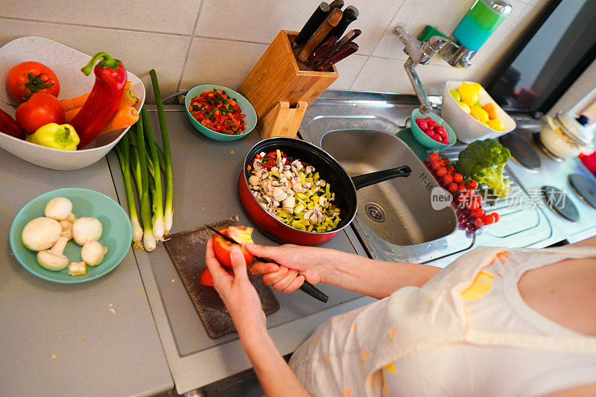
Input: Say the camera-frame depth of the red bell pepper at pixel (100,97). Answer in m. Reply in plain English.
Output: The distance between the lens and the red bell pepper at pixel (100,97) is 0.634 m.
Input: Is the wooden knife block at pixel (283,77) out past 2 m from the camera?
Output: No.
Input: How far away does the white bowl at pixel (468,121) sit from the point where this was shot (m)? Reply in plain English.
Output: The distance from the camera to the white bowl at pixel (468,121) is 1.203 m.
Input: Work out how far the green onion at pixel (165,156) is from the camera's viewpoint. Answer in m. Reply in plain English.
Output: Seen from the camera, the green onion at pixel (165,156) lies at a depth of 0.750 m.
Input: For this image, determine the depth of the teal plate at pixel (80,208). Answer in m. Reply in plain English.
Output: Along the camera's viewing axis, the teal plate at pixel (80,208) is 0.638 m out.
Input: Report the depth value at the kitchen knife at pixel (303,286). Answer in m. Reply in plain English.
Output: Looking through the camera, the kitchen knife at pixel (303,286) is about 0.687 m away.
